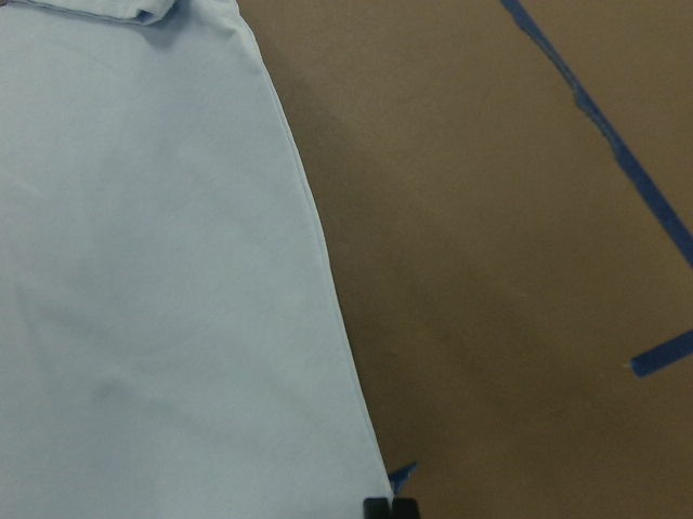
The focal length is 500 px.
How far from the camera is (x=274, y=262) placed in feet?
0.955

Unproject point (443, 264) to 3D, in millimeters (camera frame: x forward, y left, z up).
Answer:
(278, -53, -4)

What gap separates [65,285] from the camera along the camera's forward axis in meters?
0.305

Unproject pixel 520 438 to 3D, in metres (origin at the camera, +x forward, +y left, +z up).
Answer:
(0.247, -0.085, -0.089)

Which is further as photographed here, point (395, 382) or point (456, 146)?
point (456, 146)

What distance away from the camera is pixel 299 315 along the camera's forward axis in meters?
0.279

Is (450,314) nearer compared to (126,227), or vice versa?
(450,314)

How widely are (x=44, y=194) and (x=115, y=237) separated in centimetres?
6.3

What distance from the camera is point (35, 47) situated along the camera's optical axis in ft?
1.198

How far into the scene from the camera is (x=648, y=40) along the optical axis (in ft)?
0.987

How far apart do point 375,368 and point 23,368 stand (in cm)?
20.6

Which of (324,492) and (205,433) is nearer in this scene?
(324,492)

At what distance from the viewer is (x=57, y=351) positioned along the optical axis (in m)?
0.293

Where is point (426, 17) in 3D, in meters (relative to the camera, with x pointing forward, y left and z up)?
(0.328, -0.051, 0.158)

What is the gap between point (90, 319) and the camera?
296 mm

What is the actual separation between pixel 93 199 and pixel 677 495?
1.179ft

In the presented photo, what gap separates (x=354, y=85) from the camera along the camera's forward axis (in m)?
0.320

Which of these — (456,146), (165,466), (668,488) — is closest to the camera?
(668,488)

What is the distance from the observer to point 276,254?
292 millimetres

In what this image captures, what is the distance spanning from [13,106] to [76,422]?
0.228 m

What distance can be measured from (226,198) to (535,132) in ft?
0.618

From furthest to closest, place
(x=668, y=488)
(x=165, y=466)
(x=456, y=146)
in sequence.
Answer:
(x=456, y=146) → (x=165, y=466) → (x=668, y=488)

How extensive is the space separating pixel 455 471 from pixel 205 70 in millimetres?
292
